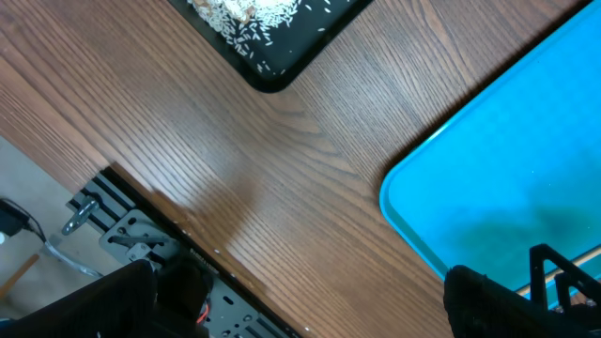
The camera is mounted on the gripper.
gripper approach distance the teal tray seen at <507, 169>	24.8 cm.
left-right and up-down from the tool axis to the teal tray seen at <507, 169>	24.0 cm right, 8.3 cm down.
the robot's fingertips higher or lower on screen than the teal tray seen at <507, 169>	Lower.
